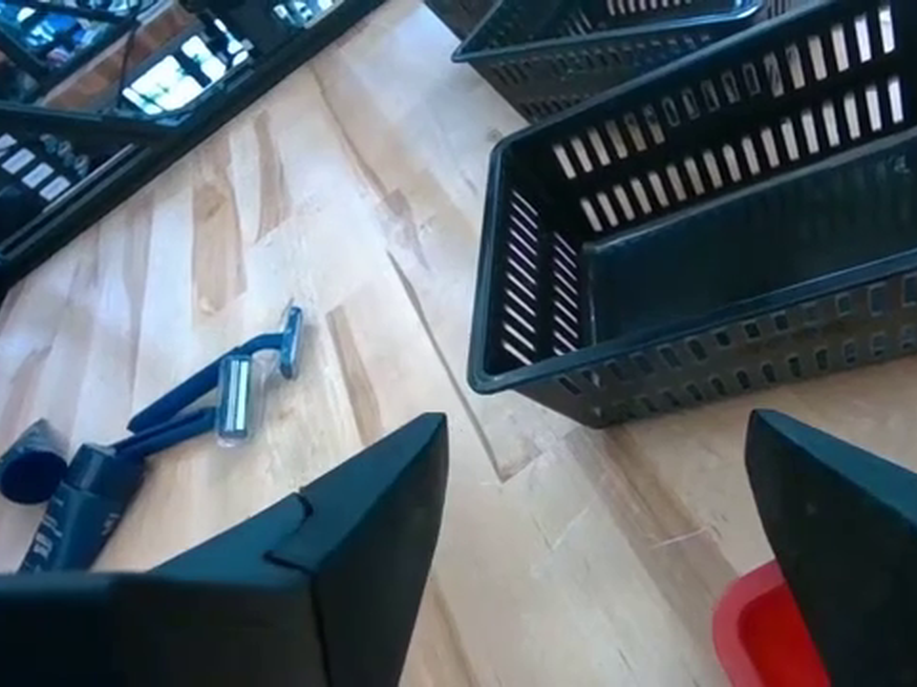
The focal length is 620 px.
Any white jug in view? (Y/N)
N

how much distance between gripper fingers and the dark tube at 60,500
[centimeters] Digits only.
30.0

